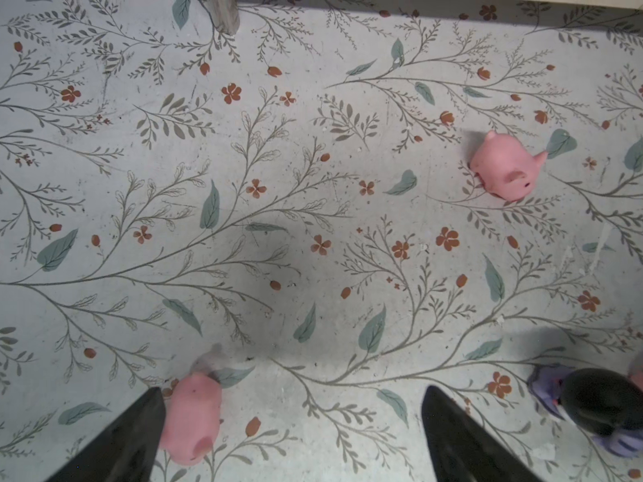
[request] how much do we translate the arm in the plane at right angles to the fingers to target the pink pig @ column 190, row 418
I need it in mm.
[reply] 56 millimeters left, then 61 millimeters down
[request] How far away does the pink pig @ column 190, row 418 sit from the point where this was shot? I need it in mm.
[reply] 153 millimeters
